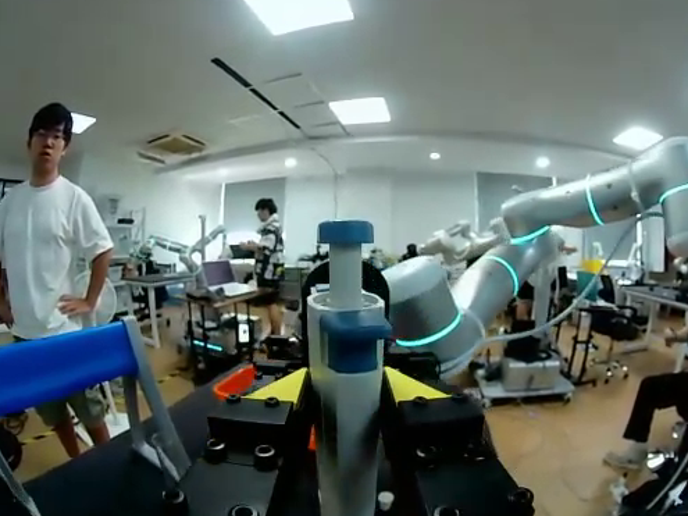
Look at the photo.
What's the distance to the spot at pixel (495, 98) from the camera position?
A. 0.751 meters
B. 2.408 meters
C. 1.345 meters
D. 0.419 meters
B
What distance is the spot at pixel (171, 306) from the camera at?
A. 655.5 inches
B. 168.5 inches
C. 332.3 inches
B
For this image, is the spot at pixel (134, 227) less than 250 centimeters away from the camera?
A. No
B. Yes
A
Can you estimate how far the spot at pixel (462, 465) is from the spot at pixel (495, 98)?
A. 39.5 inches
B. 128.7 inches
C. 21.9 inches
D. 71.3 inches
B
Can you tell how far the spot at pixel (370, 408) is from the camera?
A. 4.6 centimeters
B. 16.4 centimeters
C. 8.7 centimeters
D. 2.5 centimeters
C
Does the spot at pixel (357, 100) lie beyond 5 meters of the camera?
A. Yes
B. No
B
